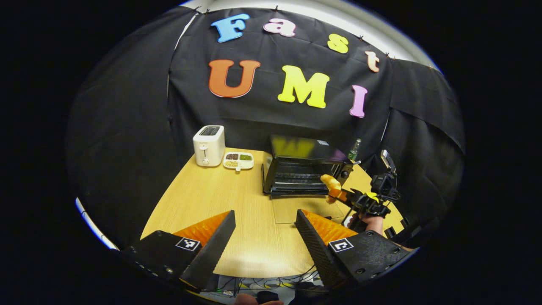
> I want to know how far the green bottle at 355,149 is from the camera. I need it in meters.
about 0.734 meters
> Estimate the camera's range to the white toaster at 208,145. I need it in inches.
about 20.6 inches
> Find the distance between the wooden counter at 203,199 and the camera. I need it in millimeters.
about 410 millimeters
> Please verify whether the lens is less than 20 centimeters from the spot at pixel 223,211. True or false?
false
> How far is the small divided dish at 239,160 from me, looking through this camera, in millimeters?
about 649 millimeters
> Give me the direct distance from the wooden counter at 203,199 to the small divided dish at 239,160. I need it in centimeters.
about 29.2 centimeters
